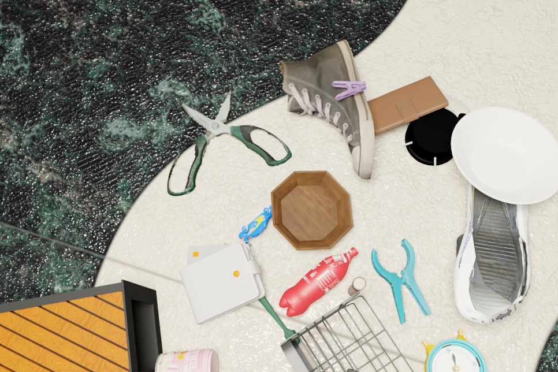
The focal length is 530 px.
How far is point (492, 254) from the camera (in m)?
0.760
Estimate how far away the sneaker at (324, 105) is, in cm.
82.9
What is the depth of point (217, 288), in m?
0.771
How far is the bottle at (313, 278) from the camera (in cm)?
79.0
